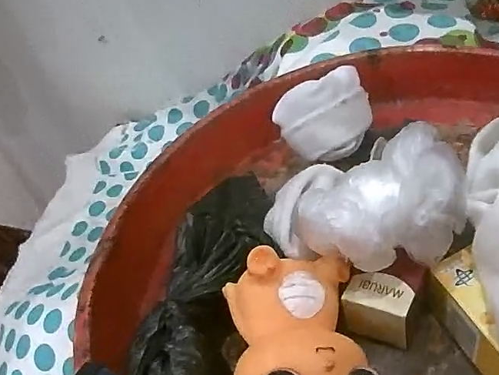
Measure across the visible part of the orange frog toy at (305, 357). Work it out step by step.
Physical size ≈ 4.7 cm
Edges: (237, 359), (366, 357)
Apparent size = √((366 − 237)² + (359 − 357)²) = 129 px
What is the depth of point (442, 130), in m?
0.294
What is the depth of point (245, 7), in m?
0.489
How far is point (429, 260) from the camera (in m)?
0.186
